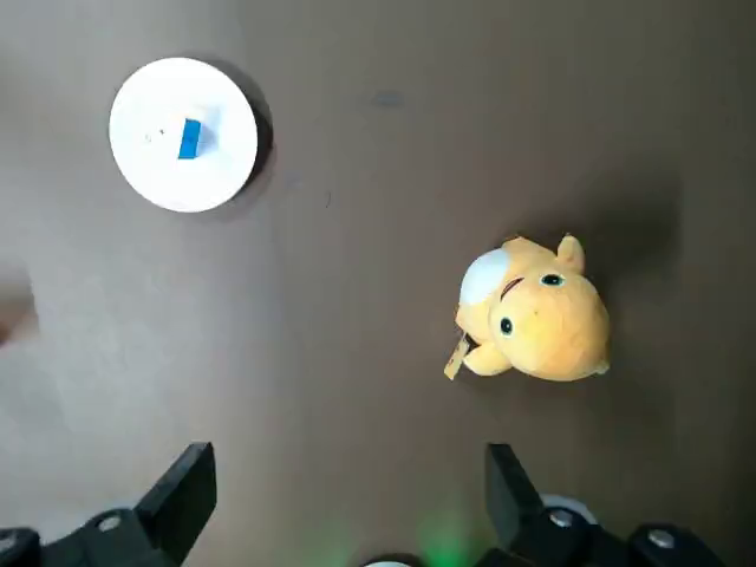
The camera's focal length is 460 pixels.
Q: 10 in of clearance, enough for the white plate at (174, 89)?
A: yep
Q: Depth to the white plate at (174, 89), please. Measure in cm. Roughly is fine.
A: roughly 57 cm
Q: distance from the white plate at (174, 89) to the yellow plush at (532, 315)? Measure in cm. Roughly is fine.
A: roughly 50 cm
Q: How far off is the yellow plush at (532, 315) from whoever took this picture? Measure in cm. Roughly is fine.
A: roughly 41 cm
